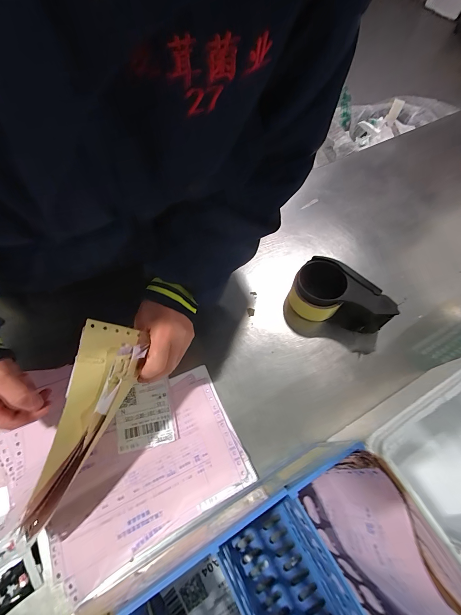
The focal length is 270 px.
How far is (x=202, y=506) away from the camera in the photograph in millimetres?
331

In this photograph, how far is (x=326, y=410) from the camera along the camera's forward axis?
1.304ft

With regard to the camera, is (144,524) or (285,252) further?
(285,252)

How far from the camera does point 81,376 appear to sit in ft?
0.890

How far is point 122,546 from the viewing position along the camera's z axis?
1.016 ft

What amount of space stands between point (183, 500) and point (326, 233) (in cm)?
52.0

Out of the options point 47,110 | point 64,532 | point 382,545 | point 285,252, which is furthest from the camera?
point 285,252

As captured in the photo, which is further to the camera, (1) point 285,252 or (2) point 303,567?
(1) point 285,252

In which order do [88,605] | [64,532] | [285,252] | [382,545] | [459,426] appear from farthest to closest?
[285,252] → [459,426] → [64,532] → [88,605] → [382,545]

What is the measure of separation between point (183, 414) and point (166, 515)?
117mm

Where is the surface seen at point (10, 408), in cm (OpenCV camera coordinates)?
(-24.5, 11.3, 29.6)

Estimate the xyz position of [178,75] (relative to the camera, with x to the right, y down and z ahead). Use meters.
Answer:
(-0.027, -0.119, 0.143)

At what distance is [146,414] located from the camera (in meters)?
0.375

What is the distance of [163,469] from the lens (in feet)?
1.144

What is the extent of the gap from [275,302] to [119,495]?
0.394 metres

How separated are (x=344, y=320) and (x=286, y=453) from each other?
224 mm

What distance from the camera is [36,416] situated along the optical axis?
1.030ft

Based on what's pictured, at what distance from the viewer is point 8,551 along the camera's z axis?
0.972ft

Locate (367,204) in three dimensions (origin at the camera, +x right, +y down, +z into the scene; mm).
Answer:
(303, -227, 614)

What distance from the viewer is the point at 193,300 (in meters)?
0.343

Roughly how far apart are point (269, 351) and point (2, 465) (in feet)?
1.272

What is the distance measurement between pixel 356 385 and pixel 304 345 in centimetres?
9.6

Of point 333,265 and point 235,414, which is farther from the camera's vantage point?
point 333,265
